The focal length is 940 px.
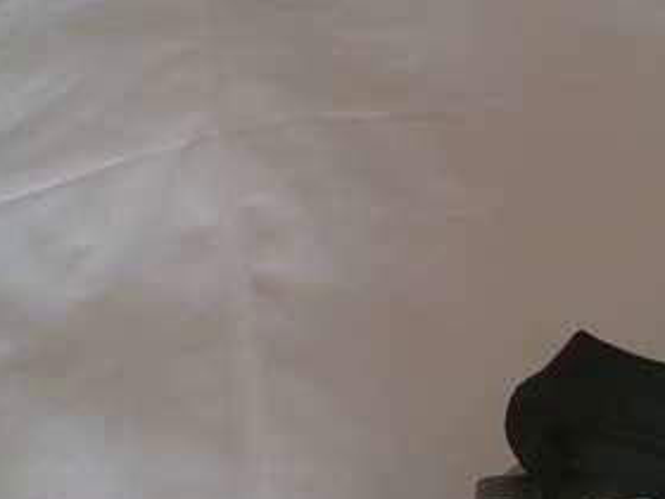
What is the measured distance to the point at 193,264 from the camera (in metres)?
0.419

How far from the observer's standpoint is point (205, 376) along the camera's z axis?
0.363 meters

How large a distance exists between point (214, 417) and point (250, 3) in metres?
0.365

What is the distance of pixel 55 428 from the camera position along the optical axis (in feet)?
1.171

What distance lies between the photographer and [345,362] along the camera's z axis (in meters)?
0.357

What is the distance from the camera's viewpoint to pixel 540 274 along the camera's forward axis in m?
0.385

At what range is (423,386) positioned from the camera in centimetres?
34.2

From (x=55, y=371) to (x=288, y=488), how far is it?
4.69 inches

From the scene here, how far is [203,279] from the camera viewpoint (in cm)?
41.0

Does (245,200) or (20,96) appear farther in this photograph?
(20,96)

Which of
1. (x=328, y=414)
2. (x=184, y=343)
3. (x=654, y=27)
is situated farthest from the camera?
(x=654, y=27)

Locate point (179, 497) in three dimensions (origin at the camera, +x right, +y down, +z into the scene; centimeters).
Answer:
(-4.9, 8.2, 31.7)

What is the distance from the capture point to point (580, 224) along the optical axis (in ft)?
1.337

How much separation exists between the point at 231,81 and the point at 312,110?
61 mm

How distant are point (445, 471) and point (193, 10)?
41.5cm

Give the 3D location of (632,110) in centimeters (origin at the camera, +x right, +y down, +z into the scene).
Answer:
(15.7, -7.3, 47.5)

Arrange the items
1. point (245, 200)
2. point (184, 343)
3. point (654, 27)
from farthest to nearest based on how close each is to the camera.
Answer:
point (654, 27) → point (245, 200) → point (184, 343)

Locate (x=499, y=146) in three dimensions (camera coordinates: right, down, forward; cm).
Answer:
(8.4, -5.2, 46.5)

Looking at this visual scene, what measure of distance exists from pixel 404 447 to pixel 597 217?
0.154 metres

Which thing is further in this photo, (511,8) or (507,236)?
(511,8)

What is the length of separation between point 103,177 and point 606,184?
9.76 inches

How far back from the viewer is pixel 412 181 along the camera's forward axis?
449 millimetres

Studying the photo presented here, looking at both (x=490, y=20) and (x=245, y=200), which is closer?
(x=245, y=200)
